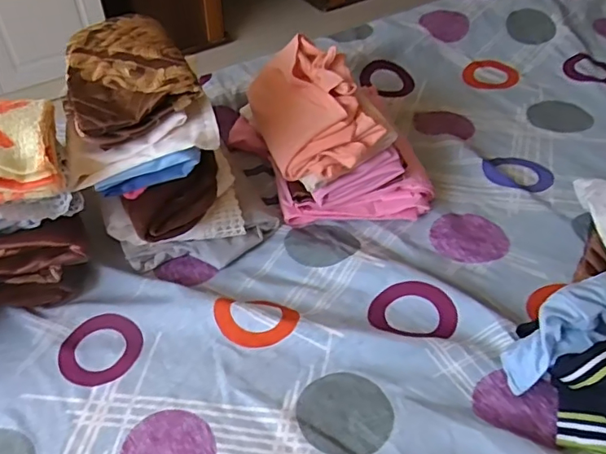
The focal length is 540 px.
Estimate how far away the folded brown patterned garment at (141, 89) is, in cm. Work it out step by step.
Endpoints: (65, 109), (173, 42)
Actual size ≈ 15.2 cm
Size in pixels = √((173 − 65)² + (109 − 42)²) = 127 px
Depth = focal length × actual size ÷ size in pixels = 540 × 15.2 ÷ 127 = 64.6 cm
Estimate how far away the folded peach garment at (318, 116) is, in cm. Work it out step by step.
Endpoints: (275, 55), (351, 169)
Actual size ≈ 19.0 cm
Size in pixels = √((351 − 275)² + (169 − 55)²) = 137 px
Depth = focal length × actual size ÷ size in pixels = 540 × 19.0 ÷ 137 = 74.9 cm
